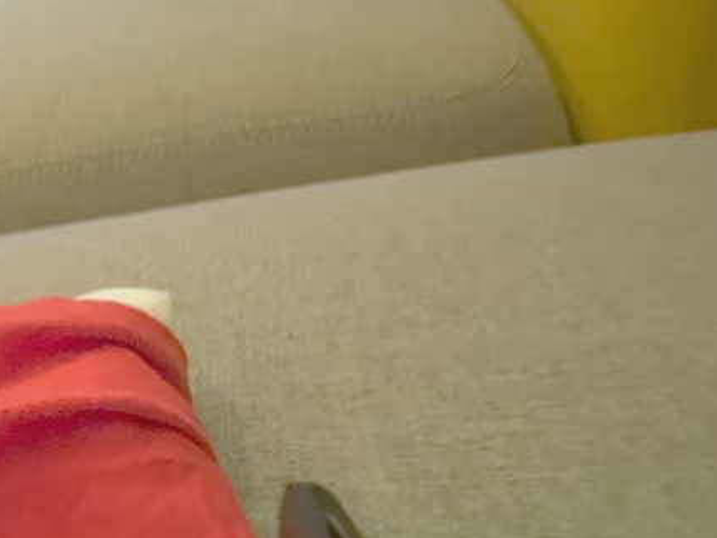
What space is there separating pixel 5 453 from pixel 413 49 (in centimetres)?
46.5

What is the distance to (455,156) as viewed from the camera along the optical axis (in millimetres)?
546

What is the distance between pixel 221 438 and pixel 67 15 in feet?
1.722

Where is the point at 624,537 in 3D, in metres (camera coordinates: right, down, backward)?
(0.053, 0.054, -0.181)

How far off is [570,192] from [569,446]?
125 mm

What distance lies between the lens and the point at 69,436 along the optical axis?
0.454ft

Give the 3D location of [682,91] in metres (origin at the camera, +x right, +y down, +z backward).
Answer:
(0.162, -0.088, -0.527)

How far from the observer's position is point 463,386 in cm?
22.1

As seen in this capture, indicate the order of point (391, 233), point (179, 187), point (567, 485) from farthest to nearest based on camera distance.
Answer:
1. point (179, 187)
2. point (391, 233)
3. point (567, 485)

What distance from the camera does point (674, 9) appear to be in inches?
20.35

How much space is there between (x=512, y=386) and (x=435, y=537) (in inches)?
2.09

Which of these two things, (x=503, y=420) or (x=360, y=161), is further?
(x=360, y=161)

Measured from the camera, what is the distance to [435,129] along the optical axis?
541 millimetres

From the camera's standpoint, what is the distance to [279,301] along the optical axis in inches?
10.21

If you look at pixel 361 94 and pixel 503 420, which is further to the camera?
pixel 361 94

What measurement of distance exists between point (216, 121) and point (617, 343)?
13.38 inches

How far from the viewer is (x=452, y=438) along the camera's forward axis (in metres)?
0.205

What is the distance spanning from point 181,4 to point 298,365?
46.9cm

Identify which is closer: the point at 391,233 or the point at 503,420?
the point at 503,420

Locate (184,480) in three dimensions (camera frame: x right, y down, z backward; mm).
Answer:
(-28, 36, -138)

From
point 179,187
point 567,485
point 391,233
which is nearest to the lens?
point 567,485

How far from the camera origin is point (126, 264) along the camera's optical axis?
0.945 ft

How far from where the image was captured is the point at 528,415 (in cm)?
21.2
